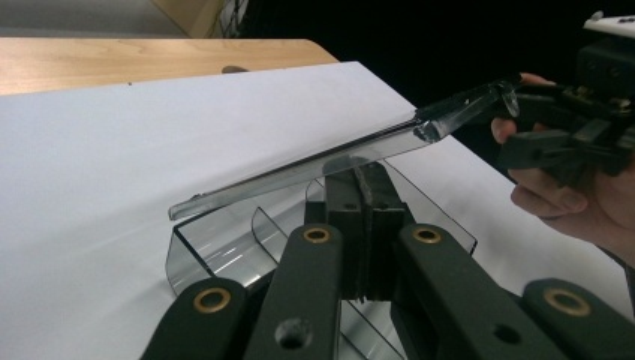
| pixel <177, 72> to the box at <225, 248> straight line | 23.5 cm |
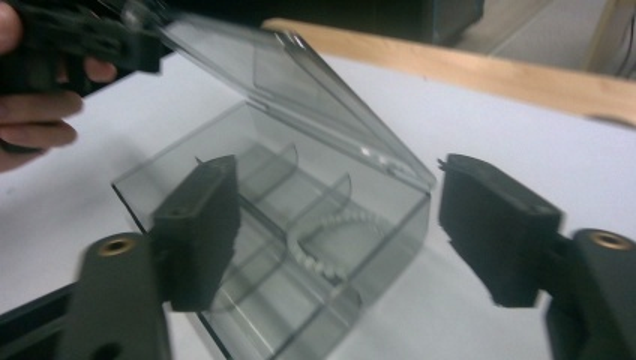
| pixel <582, 206> to pixel <464, 317> straight line | 10.7 cm |
